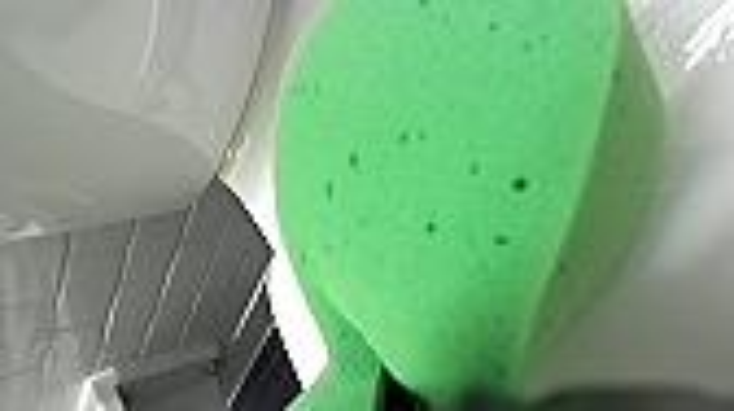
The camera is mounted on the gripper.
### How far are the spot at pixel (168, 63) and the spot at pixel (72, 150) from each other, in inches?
3.6 in.

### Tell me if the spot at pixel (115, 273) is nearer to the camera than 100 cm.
Yes.

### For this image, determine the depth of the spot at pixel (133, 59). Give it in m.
0.261 m.

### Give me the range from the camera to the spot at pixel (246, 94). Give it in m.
0.327 m.

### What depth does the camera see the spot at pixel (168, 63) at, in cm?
27.7 cm.

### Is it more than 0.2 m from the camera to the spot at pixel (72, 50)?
Yes.

